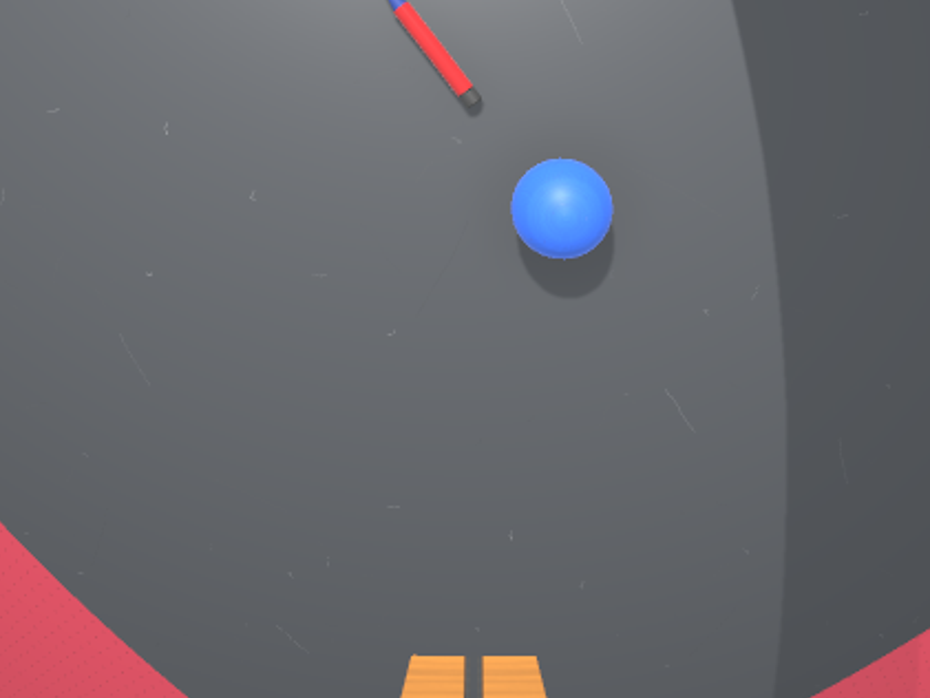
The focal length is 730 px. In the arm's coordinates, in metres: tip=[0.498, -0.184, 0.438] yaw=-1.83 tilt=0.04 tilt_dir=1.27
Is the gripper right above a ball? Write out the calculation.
Ball: pixel (562, 208)
Spot straight below the gripper: (495, 223)
Gap right in the image ≈ 0.035 m
Gap up in the image ≈ 0.021 m
Image right, in the arm's axes = (cos(yaw), sin(yaw)) = (cos(-1.83), sin(-1.83)) = (-0.256, -0.967)
Image up, in the arm's axes = (-sin(yaw), cos(yaw)) = (0.967, -0.256)
Move = gap right × image right + gap up × image up = 0.035 × (-0.256, -0.967) + 0.021 × (0.967, -0.256) = (0.011, -0.039) m
Goal = tip + move = (0.498, -0.184) + (0.011, -0.039) = (0.509, -0.223) m
Length of the move = √(0.011² + (-0.039)²) = 0.041 m
Lined up (within 0.02 m)? 0.041 ≥ 0.02, so no
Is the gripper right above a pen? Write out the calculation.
Pen: pixel (431, 47)
Spot straight below the gripper: (495, 223)
Gap right in the image ≈ -0.036 m
Gap up in the image ≈ 0.105 m
Image right, in the arm's axes = (cos(yaw), sin(yaw)) = (cos(-1.83), sin(-1.83)) = (-0.256, -0.967)
Image up, in the arm's axes = (-sin(yaw), cos(yaw)) = (0.967, -0.256)
Move = gap right × image right + gap up × image up = -0.036 × (-0.256, -0.967) + 0.105 × (0.967, -0.256) = (0.111, 0.008) m
Goal = tip + move = (0.498, -0.184) + (0.111, 0.008) = (0.609, -0.176) m
Length of the move = √(0.111² + 0.008²) = 0.111 m
Lined up (within 0.02 m)? 0.111 ≥ 0.02, so no
